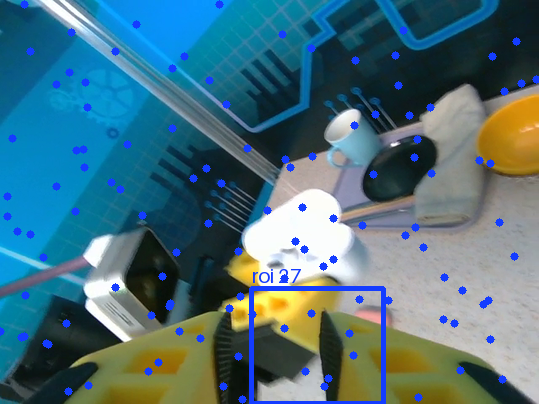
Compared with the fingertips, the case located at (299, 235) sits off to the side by 0.014 metres right.
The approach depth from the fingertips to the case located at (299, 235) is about 0.089 metres.
